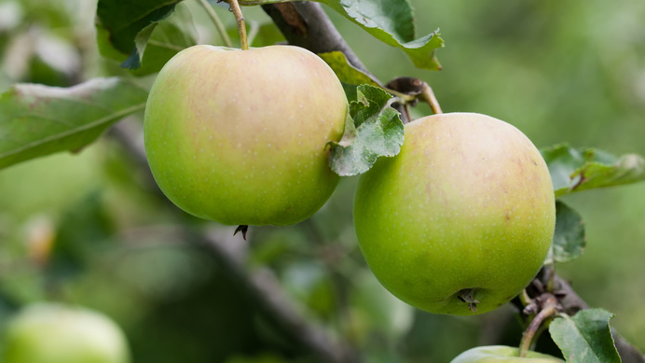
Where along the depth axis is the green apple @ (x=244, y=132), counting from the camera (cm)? The green apple @ (x=244, y=132) sits about 35.7 centimetres away.
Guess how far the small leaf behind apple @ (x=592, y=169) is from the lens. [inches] It's roughly 17.0 inches from the lens.
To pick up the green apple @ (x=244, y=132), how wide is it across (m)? About 0.069 metres, judging by the image.
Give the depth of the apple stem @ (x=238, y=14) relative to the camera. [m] It's 0.373 metres away.
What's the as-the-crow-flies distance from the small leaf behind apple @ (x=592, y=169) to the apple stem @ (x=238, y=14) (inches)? Roughly 6.6 inches.
